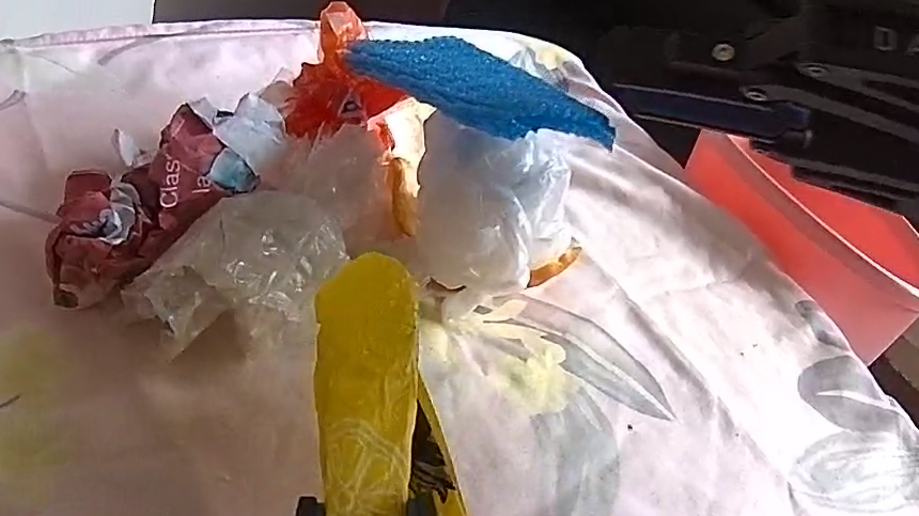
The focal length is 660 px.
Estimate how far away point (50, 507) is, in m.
0.147
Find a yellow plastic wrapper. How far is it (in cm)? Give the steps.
Pixel: (370, 361)
Endpoints: (323, 478), (409, 478)
Size in pixels = 409 - 323 = 86 px
Actual size: about 1.5 cm
Depth = focal length * actual size / size in pixels = 660 * 1.5 / 86 = 11.5 cm
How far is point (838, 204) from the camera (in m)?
0.438
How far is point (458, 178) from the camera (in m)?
0.199
